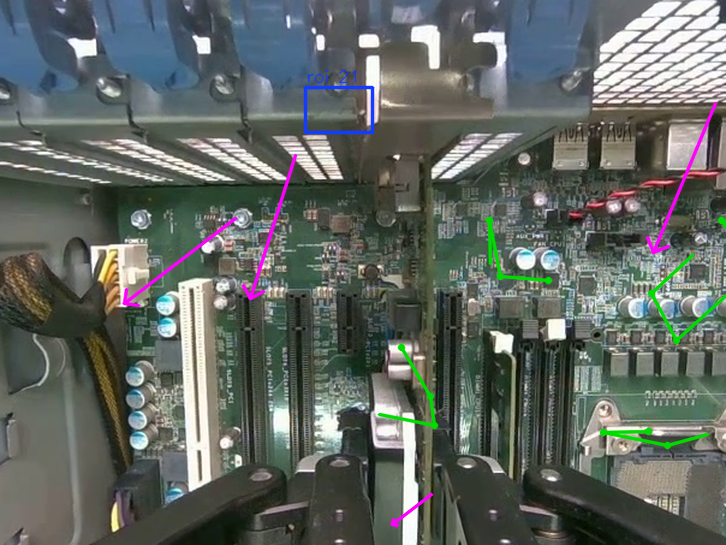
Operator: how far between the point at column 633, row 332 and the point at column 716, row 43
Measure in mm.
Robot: 122 millimeters
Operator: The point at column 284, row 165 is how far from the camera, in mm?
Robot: 142 millimeters
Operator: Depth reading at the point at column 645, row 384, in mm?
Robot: 197 millimeters
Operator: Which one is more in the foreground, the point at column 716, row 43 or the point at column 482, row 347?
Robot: the point at column 716, row 43
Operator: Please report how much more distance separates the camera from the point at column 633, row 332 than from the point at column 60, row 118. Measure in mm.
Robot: 109 millimeters
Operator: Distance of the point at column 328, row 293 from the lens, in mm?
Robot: 196 millimeters
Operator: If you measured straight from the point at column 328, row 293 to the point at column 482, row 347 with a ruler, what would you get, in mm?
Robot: 68 millimeters
